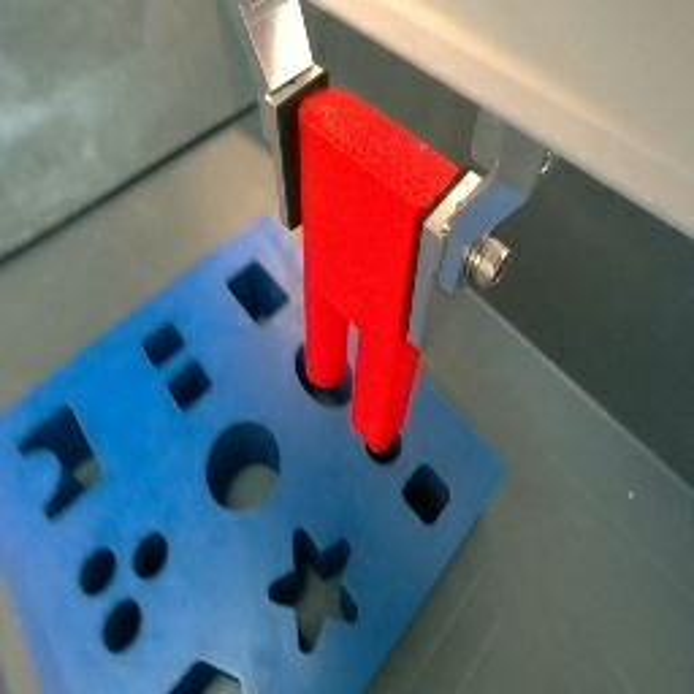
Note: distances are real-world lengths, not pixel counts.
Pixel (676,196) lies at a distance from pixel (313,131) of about 0.089 m.
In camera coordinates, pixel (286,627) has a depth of 0.208 m.
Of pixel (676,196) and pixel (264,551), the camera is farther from pixel (264,551).
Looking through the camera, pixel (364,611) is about 0.213 m away.
